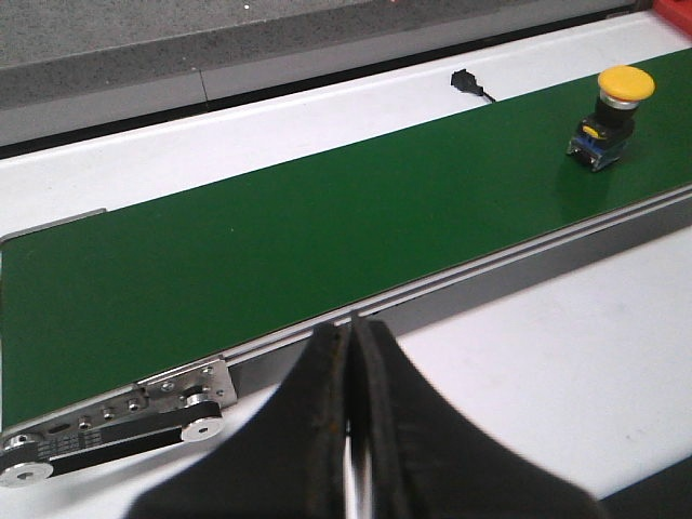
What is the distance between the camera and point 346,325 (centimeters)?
roughly 35.6 cm

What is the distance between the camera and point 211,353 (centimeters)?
roughly 33.1 cm

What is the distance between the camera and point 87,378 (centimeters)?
roughly 32.0 cm

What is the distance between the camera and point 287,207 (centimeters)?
roughly 40.9 cm

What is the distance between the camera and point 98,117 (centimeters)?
roughly 55.8 cm

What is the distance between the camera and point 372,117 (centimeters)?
roughly 58.7 cm

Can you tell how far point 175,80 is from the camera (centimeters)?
roughly 55.4 cm

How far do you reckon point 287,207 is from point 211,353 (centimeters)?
roughly 12.9 cm

